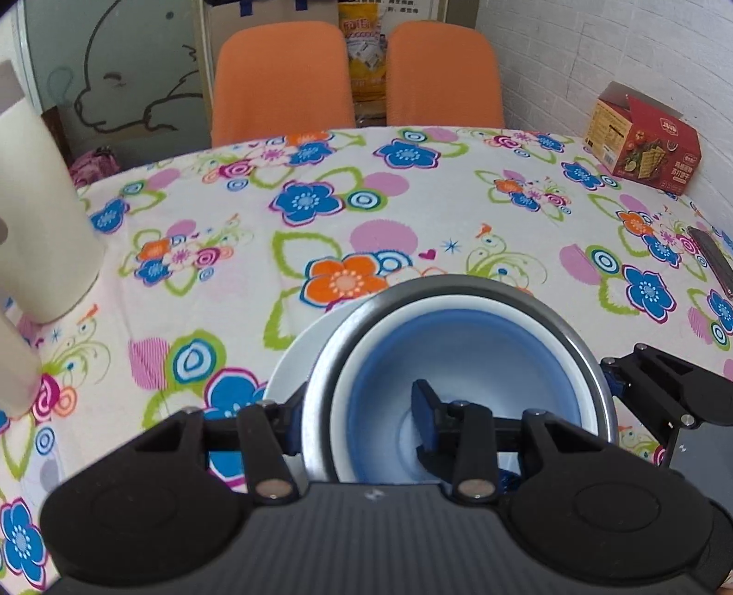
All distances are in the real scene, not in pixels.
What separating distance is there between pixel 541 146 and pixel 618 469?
1.955 ft

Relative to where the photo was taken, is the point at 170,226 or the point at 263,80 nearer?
the point at 170,226

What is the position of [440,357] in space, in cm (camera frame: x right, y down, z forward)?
(3.3, 2.7, 15.0)

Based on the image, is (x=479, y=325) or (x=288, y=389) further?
(x=288, y=389)

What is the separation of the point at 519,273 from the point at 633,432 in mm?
180

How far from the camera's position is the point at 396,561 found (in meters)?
0.042

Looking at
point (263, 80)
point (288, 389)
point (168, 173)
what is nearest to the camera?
point (288, 389)

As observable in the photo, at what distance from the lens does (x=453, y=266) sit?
11.93 inches

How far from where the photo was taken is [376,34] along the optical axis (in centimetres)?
100.3

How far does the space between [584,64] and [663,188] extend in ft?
1.507

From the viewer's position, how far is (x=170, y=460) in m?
0.061

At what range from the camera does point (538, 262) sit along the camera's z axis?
313 mm

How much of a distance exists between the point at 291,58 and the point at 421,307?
84.9 cm

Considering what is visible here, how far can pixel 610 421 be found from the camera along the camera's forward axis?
0.114m

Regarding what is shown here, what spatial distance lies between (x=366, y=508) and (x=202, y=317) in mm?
244

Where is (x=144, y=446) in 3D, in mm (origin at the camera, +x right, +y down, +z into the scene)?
(-57, 38, 69)

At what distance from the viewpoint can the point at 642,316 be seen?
272mm

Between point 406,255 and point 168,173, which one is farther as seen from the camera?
point 168,173

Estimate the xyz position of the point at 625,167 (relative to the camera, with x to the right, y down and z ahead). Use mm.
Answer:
(459, -237, 453)

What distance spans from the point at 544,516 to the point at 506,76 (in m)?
1.355

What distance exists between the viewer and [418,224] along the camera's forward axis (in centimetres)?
33.9

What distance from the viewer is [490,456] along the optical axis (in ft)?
0.230

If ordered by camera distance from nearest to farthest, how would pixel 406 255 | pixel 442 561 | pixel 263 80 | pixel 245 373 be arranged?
pixel 442 561 → pixel 245 373 → pixel 406 255 → pixel 263 80
